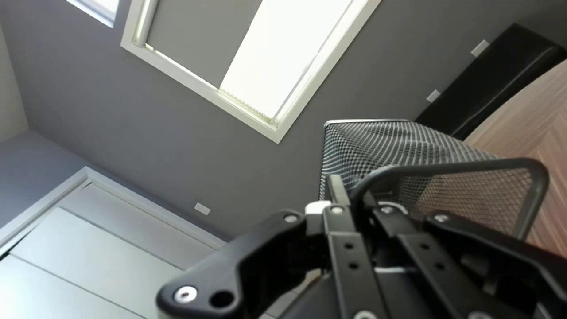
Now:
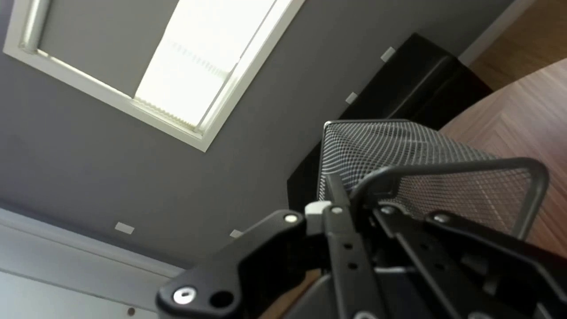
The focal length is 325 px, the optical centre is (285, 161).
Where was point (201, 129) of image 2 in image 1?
[276, 121]
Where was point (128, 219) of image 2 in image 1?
[205, 201]
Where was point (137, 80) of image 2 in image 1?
[223, 73]
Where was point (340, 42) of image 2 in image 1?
[424, 35]
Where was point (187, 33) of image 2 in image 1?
[269, 28]
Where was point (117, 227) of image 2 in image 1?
[196, 207]
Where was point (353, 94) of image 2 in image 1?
[436, 92]
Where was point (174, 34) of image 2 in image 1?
[258, 29]
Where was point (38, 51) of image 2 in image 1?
[146, 45]
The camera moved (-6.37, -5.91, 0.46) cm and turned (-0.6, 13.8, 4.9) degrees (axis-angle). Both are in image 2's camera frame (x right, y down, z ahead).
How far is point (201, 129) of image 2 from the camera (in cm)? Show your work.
In image 1: (276, 121)
Lens distortion: small
Without the rotation = (276, 121) rotated by (0.6, -13.8, -4.9) degrees = (192, 120)
Parallax in x = 192 - 201 = -9 px, too small to triangulate
Depth by eye ≈ 222.4 cm
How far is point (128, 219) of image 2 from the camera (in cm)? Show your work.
In image 1: (205, 201)
Lens distortion: small
Without the rotation = (205, 201) rotated by (0.6, -13.8, -4.9) degrees = (119, 212)
Parallax in x = 119 - 128 = -9 px, too small to triangulate
Depth by eye ≈ 270.2 cm
